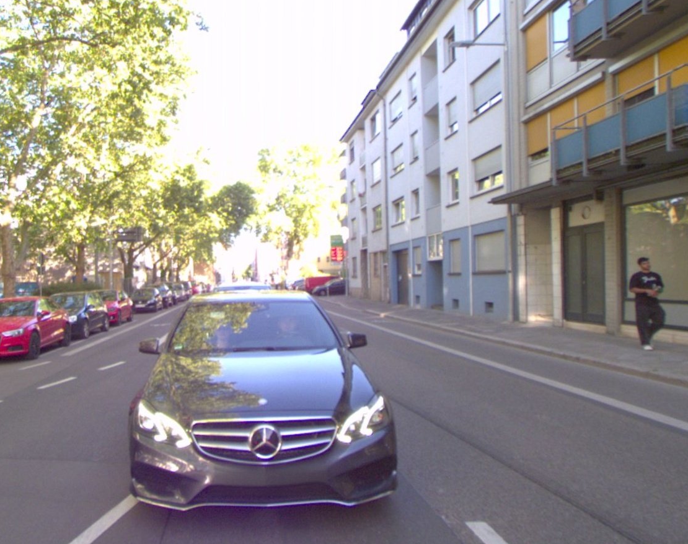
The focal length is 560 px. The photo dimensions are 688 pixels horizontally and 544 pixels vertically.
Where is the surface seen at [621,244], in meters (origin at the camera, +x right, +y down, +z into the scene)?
(6.02, -0.59, 14.44)

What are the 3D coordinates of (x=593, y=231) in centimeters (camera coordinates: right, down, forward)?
(588, -98, 1559)

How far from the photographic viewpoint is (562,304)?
16580mm

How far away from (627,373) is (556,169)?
524cm

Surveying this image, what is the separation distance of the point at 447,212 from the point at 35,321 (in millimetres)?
17357

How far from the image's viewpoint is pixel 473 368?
11.1 meters

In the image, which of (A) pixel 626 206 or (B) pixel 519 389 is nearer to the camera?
(B) pixel 519 389

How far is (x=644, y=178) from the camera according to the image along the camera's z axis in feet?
44.4

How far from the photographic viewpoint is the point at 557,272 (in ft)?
54.9

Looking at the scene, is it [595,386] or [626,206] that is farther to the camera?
[626,206]

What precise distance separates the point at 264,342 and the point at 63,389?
4238 mm

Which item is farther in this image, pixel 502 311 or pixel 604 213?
pixel 502 311

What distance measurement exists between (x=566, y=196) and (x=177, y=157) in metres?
21.3

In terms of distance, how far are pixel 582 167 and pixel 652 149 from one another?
6.42ft

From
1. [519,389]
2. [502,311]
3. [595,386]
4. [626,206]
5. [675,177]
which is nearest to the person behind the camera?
[519,389]

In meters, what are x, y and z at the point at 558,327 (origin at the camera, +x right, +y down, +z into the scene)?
(5.49, 1.53, 16.75)

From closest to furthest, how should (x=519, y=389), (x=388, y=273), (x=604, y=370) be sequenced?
1. (x=519, y=389)
2. (x=604, y=370)
3. (x=388, y=273)

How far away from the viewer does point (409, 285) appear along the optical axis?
103 ft

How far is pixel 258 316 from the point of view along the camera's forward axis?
17.1 ft

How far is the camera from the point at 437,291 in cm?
2750

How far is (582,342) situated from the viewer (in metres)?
14.2

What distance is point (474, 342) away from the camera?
53.1 feet

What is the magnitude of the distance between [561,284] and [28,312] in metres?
14.3
